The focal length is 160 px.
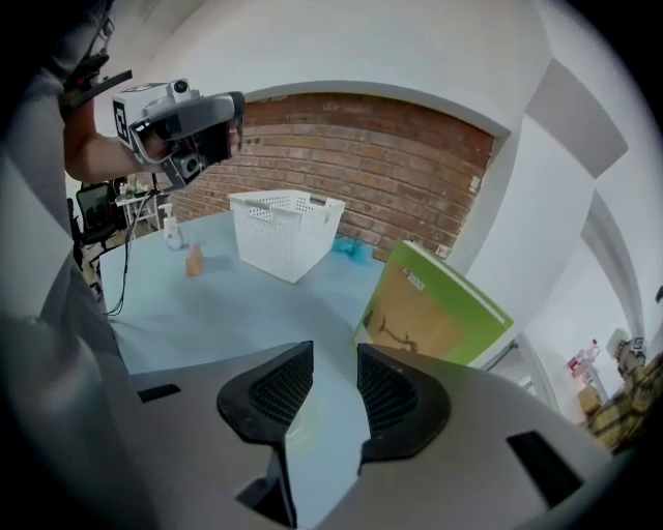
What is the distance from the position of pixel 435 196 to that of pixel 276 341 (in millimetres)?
691

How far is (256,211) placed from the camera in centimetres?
33.9

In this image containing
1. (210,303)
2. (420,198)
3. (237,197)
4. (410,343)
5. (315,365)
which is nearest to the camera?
(410,343)

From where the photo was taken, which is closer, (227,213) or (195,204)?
(227,213)

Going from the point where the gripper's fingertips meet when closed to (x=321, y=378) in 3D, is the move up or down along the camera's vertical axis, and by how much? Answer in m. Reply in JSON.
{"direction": "down", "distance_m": 0.135}

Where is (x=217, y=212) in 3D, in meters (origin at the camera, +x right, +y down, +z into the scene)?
(-0.835, -0.403, 0.955)

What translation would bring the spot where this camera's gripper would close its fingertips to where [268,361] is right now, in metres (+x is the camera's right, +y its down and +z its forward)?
(-0.027, -0.002, -0.032)

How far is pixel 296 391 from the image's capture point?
0.090 meters

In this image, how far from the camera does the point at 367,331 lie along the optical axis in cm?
25.8

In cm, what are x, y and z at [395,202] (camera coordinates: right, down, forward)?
(24.9, -26.1, 57.2)

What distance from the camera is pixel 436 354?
0.434 feet

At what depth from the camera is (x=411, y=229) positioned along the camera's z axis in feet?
1.942

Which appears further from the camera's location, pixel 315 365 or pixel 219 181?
pixel 219 181

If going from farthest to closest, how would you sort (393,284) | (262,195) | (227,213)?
(227,213), (262,195), (393,284)

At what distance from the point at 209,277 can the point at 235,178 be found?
73.8 cm

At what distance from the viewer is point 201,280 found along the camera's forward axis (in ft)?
1.165

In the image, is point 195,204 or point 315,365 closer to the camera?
point 315,365

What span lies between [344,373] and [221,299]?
0.315 m

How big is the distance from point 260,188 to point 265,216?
1.868 ft

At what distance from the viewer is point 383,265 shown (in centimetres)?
65.8

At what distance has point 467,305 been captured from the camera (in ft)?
0.354

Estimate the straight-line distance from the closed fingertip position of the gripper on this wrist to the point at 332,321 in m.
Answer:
0.253

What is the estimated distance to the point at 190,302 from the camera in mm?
289

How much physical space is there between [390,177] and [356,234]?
0.898 feet

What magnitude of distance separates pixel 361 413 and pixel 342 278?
36.7 centimetres

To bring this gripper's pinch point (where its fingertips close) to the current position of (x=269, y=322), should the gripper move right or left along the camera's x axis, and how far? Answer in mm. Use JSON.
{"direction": "left", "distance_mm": 125}

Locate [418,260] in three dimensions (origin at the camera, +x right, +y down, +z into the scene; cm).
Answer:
(9.7, -0.9, 16.5)
